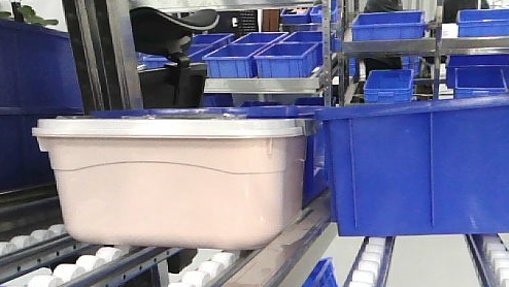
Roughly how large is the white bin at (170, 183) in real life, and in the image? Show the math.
True span: about 29.5 cm
Edges: (57, 182), (301, 185)
Span in pixels = sqrt((301 - 57)^2 + (185 - 182)^2) = 244 px
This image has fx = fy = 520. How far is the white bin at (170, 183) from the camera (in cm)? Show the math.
Distance = focal length * true span / span in pixels = 520 * 29.5 / 244 = 62.9 cm
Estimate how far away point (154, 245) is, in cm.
64.4
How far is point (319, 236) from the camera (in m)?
0.68
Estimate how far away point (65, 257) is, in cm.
72.2
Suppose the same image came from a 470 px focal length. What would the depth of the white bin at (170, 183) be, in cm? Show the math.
Distance = focal length * true span / span in pixels = 470 * 29.5 / 244 = 56.8 cm
